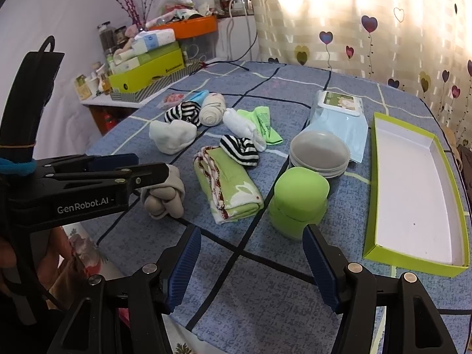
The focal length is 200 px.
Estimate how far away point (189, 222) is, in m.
0.229
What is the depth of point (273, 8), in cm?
52.7
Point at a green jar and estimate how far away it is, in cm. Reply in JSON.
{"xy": [298, 201], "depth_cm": 16.9}
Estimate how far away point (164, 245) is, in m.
0.206
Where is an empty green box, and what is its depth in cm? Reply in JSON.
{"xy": [414, 195], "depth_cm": 22.2}
